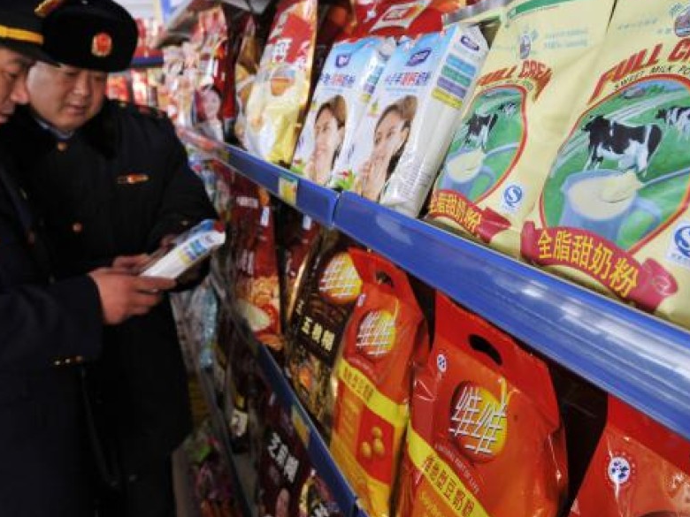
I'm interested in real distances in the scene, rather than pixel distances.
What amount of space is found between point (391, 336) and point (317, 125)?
47cm

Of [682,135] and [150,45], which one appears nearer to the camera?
[682,135]

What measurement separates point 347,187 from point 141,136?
3.63 ft

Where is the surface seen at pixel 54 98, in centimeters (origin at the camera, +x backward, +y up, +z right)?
(-158, 45, -82)

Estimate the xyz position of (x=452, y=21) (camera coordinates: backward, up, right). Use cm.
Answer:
(-91, 37, 17)

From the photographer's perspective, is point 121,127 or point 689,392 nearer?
point 689,392

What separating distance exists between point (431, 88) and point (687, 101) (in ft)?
1.19

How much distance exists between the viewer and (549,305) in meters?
0.50

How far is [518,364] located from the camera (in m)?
0.71

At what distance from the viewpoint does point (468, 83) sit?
0.82 meters

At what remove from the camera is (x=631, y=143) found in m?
0.54

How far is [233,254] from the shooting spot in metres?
1.95

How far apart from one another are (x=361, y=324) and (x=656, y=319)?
0.66 meters

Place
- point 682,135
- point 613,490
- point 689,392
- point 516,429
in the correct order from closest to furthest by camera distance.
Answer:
point 689,392
point 682,135
point 613,490
point 516,429

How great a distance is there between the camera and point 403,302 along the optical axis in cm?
97

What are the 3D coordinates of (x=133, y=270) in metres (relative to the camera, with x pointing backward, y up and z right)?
(-1.49, -0.03, -0.56)

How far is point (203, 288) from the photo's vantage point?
320 cm

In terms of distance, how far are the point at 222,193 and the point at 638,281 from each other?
6.91ft

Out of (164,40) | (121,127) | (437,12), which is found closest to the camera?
(437,12)

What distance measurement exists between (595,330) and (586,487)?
10.7 inches

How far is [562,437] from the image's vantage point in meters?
0.71

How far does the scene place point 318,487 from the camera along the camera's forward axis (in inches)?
59.9

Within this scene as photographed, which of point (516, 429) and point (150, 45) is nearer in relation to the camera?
point (516, 429)
